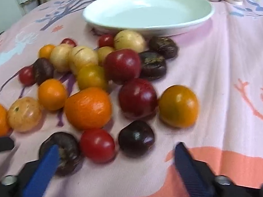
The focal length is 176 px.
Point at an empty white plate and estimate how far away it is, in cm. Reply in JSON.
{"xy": [148, 11], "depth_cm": 34.8}
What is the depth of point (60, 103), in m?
0.186
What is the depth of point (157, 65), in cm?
19.5
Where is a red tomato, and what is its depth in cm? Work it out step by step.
Position in the image: (97, 145)
Edges: (95, 128), (99, 163)
Size in pixels = sqrt((99 - 95)**2 + (163 - 128)**2) = 35 px
Real size ~ 3.0 cm
Distance from the camera = focal length * real size / size in pixels = 176 * 3.0 / 35 = 15.1 cm
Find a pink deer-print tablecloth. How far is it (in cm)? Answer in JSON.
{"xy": [244, 47], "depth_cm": 21.6}
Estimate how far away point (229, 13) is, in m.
0.305
